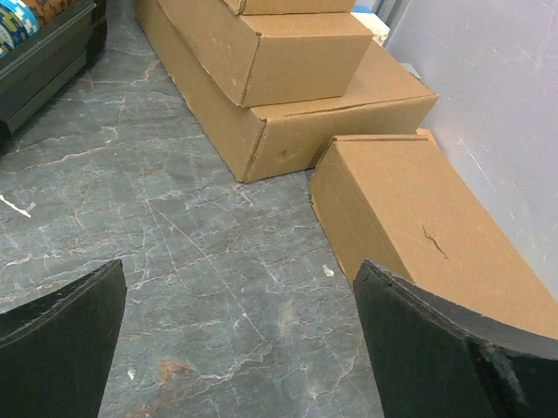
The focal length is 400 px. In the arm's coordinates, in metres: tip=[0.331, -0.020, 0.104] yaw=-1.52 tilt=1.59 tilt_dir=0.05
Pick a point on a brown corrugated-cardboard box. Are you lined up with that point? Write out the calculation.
Brown corrugated-cardboard box: at (402, 214)
Spot straight below the gripper: (202, 361)
Gap right in the picture: about 0.114 m
Gap up in the picture: about 0.083 m
Picture right, in the arm's axes = (cos(yaw), sin(yaw)) = (cos(-1.52), sin(-1.52)) = (0.051, -0.999)
Picture up, in the arm's axes = (-sin(yaw), cos(yaw)) = (0.999, 0.051)
Move = gap right * picture right + gap up * picture up = 0.114 * (0.051, -0.999) + 0.083 * (0.999, 0.051) = (0.089, -0.110) m
Goal = tip + move = (0.331, -0.020) + (0.089, -0.110) = (0.420, -0.130) m
Length of the move = sqrt(0.089^2 + (-0.110)^2) = 0.141 m
Lined up (within 0.02 m)? 0.141 >= 0.02, so no
